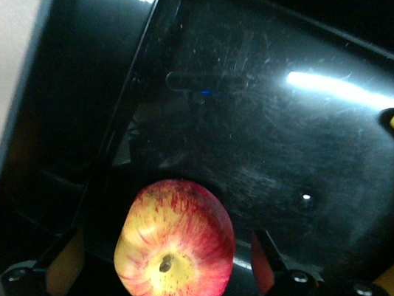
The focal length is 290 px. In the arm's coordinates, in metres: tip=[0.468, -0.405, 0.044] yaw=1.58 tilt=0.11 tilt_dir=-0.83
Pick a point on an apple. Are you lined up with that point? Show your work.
Apple: pixel (176, 245)
Going straight down, the gripper lands at: (167, 245)
Offset right in the image ~ 0.008 m
Offset up in the image ~ 0.010 m
Image right, in the arm's axes = (cos(yaw), sin(yaw)) = (cos(1.58), sin(1.58)) = (-0.009, 1.000)
Image up, in the arm's axes = (-sin(yaw), cos(yaw)) = (-1.000, -0.009)
Move = offset right * image right + offset up * image up = 0.008 * (-0.009, 1.000) + 0.010 * (-1.000, -0.009) = (-0.010, 0.008) m
Target = tip + move = (0.468, -0.405) + (-0.010, 0.008) = (0.458, -0.397) m
Length of the move = sqrt((-0.010)**2 + 0.008**2) = 0.013 m
Lined up (within 0.02 m)? 0.013 < 0.02, so yes
